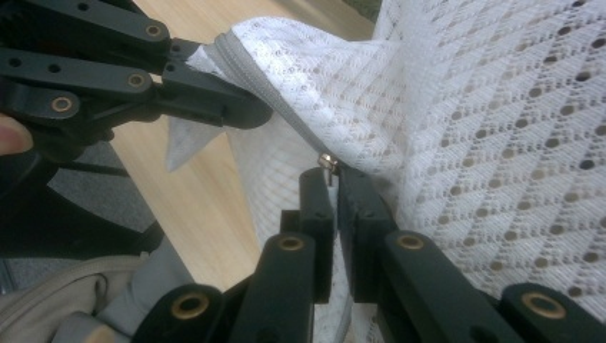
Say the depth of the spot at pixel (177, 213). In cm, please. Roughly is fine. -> 23 cm, roughly.
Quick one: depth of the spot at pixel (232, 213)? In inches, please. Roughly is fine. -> 9 in, roughly.
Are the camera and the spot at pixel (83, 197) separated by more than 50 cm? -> Yep
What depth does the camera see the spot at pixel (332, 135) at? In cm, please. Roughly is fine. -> Somewhere near 9 cm.
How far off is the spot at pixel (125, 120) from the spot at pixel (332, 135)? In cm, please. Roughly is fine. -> Straight line: 7 cm.
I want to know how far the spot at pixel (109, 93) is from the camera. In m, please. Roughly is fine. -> Looks like 0.10 m.
